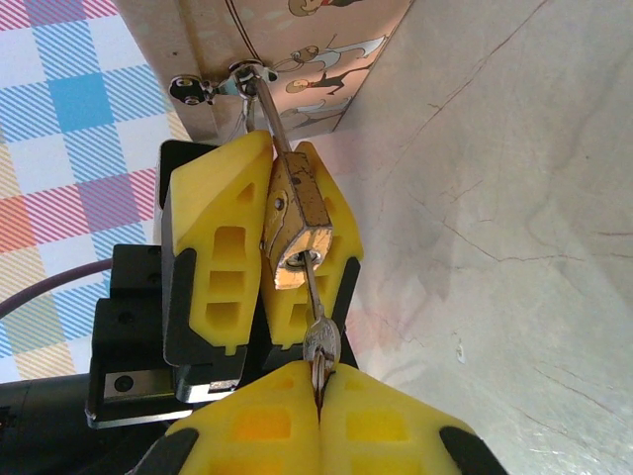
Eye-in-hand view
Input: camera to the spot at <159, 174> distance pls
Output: Around 18.1 cm.
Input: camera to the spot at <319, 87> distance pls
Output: Around 17.2 cm.
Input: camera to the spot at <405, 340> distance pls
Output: Around 21.4 cm.
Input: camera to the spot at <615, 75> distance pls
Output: Around 6.8 cm.
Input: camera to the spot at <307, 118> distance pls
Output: Around 21.1 cm.
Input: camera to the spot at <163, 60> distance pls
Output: Around 11.3 cm.
